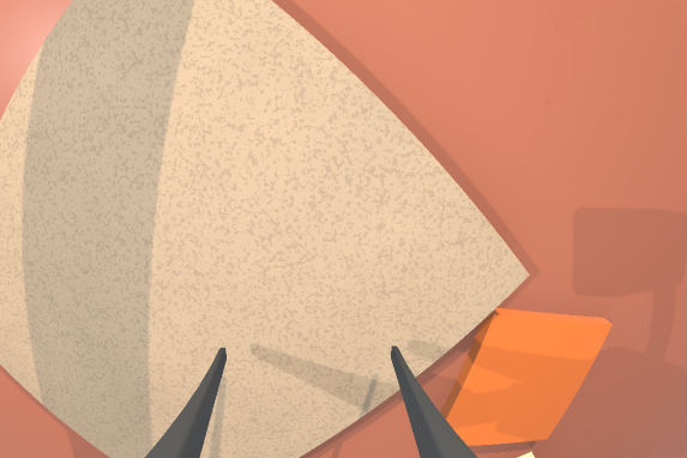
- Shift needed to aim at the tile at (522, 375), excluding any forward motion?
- Jog 11.7 cm right and 4.0 cm down.
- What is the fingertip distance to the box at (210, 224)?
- Around 6.1 cm to the box at (210, 224).
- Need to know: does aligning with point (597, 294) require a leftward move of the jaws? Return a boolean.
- false
